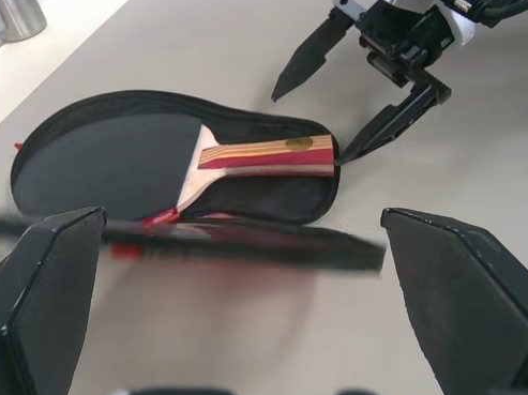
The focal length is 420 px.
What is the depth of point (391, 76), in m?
0.295
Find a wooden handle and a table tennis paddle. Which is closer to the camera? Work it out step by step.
Wooden handle: at (307, 155), depth: about 30.1 cm
Table tennis paddle: at (136, 166), depth: about 34.7 cm
Compare the depths: 30.1 < 34.7
Answer: wooden handle
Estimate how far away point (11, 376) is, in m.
0.061
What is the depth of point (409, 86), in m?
0.337
